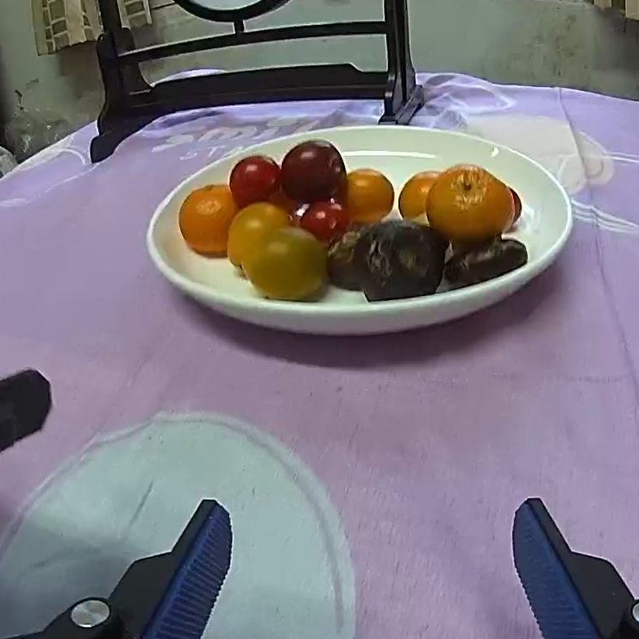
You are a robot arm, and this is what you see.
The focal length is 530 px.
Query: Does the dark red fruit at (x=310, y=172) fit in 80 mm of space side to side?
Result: yes
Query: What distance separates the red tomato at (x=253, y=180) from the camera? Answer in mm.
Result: 290 mm
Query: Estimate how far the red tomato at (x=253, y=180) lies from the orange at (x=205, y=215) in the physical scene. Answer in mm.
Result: 34 mm
